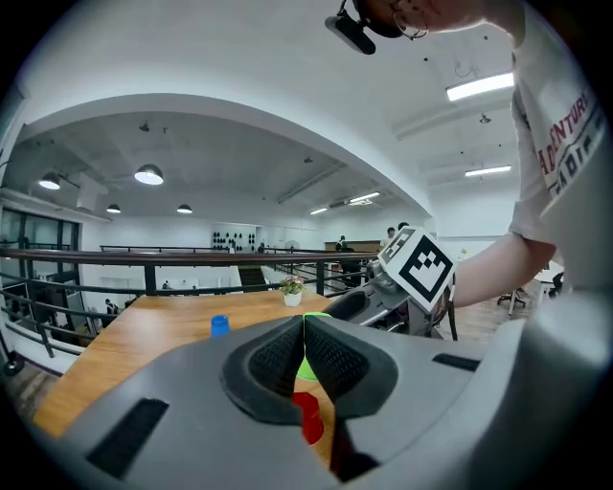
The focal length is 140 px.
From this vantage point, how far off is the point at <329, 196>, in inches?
208.7 in

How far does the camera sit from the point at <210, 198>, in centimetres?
456.8 cm

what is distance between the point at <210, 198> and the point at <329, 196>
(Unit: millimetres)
4432 mm

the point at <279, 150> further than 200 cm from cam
Yes

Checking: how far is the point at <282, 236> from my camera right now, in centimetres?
528.9 cm

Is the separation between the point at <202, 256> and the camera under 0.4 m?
No

